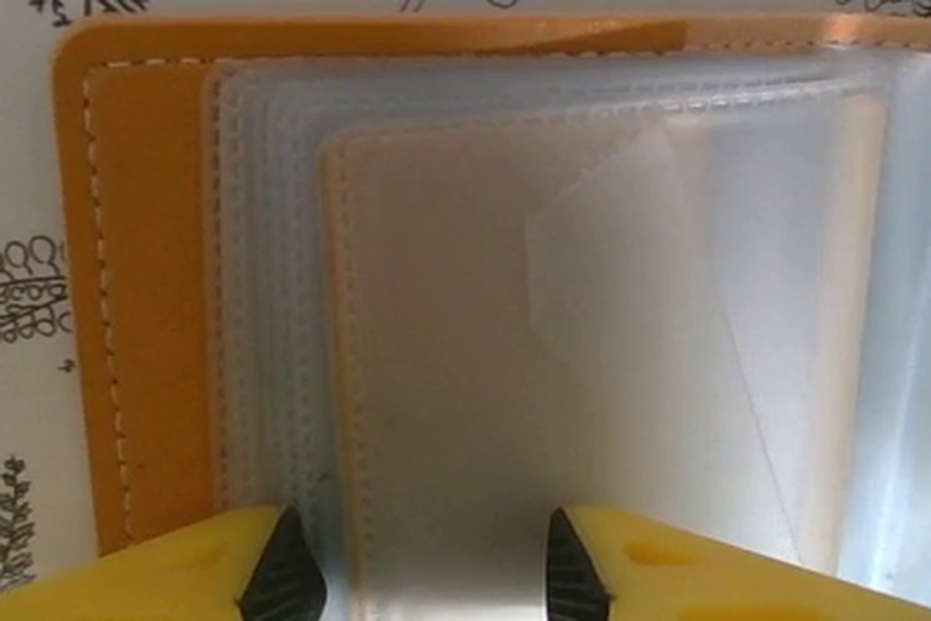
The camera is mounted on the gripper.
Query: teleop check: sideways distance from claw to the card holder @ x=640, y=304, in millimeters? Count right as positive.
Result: 21
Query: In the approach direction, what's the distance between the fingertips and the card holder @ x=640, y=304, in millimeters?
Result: 10
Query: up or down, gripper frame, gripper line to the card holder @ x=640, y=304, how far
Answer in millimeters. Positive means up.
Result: 23
